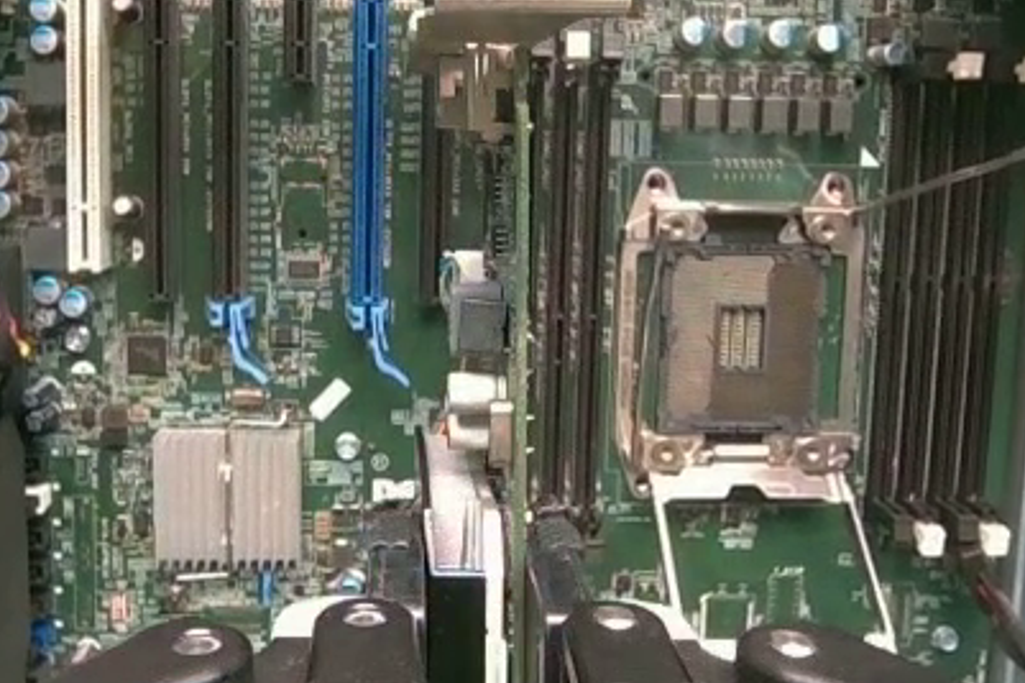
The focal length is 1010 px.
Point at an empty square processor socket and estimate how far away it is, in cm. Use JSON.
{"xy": [732, 336], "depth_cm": 31.1}
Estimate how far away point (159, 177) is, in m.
0.298
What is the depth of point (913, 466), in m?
0.315
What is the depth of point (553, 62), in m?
0.293
